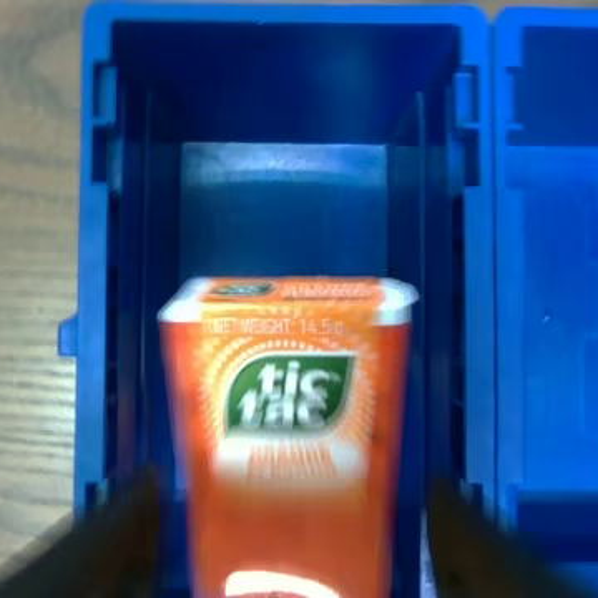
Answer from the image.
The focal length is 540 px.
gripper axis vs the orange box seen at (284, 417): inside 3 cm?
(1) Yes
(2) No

(1) Yes

